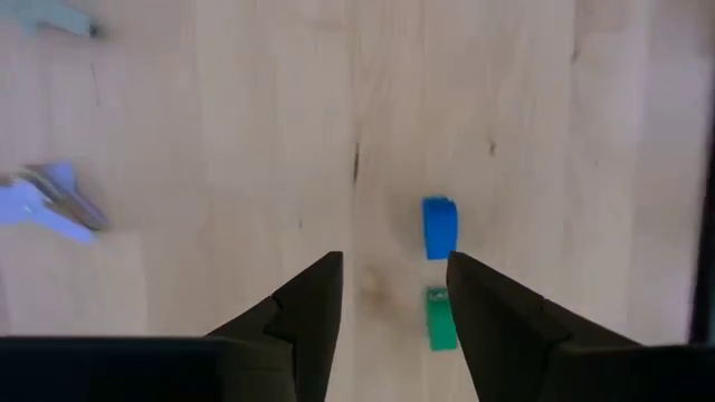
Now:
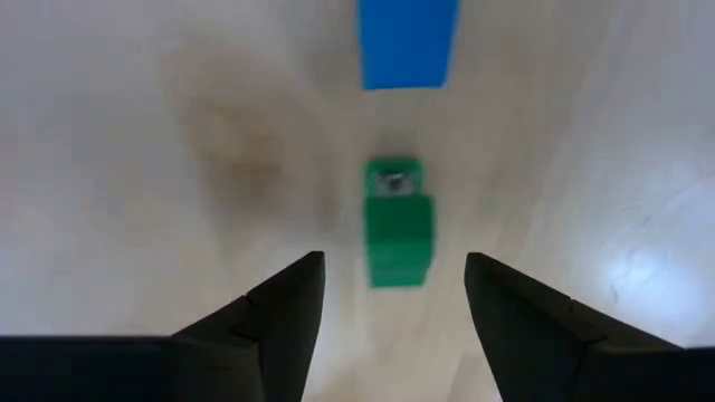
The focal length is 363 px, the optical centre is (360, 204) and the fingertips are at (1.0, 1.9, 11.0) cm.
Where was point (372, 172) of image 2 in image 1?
[429, 294]
